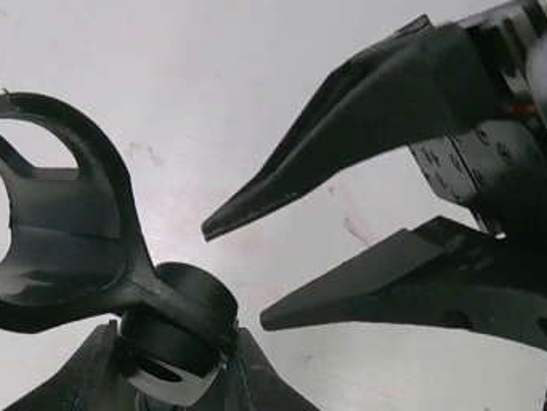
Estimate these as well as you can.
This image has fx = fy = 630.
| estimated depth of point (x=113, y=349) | 12.1 centimetres. |
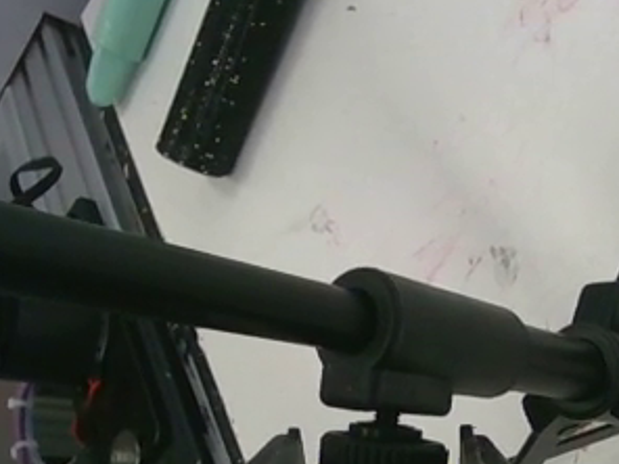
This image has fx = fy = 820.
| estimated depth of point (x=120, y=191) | 55.5 centimetres. |
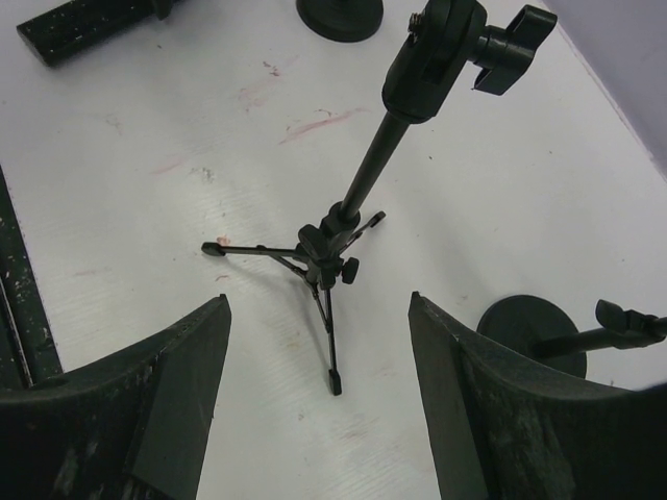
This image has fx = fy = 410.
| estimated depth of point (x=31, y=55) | 41.3 centimetres. |
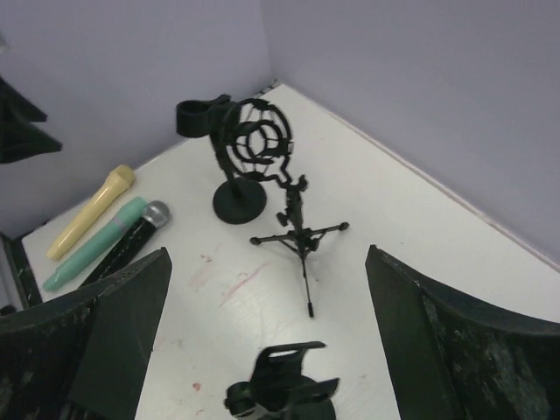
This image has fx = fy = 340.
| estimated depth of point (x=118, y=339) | 10.1 centimetres. |
